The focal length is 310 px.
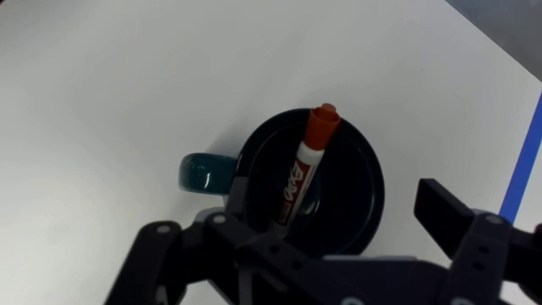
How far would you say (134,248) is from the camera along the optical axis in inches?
3.84

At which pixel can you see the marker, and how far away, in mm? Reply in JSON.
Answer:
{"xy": [302, 173], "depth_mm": 205}

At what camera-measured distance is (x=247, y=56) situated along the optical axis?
289 millimetres

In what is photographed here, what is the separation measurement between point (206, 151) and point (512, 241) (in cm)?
21.5

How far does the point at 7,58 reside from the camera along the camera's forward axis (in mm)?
237

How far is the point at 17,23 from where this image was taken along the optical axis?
0.24 m

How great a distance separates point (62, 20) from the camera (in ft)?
0.82

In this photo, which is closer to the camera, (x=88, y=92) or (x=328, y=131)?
(x=328, y=131)

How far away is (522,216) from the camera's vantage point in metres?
0.36

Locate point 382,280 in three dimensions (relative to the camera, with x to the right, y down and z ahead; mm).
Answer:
(31, 36, 87)

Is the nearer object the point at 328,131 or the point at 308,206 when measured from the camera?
the point at 328,131

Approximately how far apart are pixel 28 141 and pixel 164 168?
0.10 m

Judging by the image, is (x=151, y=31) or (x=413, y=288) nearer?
(x=413, y=288)

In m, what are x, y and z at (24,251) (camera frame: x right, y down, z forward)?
(-0.178, 0.070, 0.223)

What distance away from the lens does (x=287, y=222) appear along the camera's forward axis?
233mm

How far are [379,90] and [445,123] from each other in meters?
0.09

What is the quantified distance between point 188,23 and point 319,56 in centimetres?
12.8

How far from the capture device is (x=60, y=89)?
0.799 ft
